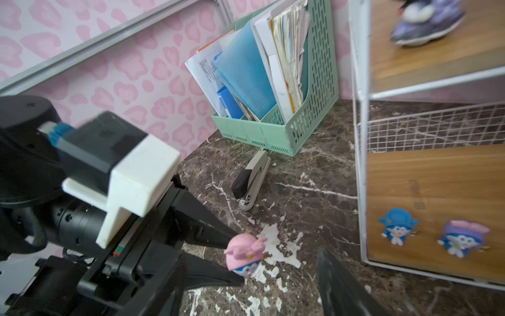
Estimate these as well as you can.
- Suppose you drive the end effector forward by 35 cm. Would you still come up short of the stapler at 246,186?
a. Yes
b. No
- b
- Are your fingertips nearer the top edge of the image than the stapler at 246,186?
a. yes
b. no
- b
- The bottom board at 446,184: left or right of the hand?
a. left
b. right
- b
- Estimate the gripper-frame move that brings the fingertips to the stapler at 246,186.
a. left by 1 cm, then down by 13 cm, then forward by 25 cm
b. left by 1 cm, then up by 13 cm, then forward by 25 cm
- a
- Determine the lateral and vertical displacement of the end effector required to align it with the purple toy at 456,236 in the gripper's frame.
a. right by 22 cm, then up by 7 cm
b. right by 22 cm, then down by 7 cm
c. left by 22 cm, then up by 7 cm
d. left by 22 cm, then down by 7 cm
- b
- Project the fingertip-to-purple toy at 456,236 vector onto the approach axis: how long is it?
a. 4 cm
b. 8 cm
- b
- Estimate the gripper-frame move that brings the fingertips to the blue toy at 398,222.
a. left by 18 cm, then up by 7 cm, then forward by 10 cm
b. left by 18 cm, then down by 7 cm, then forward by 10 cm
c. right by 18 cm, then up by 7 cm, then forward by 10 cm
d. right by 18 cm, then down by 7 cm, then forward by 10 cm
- d
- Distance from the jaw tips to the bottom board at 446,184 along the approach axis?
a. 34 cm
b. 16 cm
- b
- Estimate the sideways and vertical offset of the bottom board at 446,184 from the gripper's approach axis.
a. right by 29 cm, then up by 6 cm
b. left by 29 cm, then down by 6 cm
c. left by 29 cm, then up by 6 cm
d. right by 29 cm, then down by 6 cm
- d
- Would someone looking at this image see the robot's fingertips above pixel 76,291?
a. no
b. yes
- b
